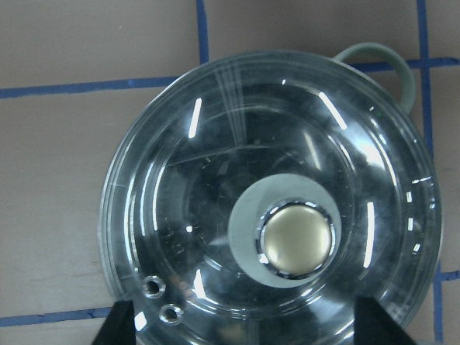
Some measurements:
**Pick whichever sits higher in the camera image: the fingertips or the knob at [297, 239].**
the knob at [297, 239]

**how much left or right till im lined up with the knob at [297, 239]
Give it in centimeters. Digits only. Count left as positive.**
-3.2

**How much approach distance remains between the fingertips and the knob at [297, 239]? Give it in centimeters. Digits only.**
3.4

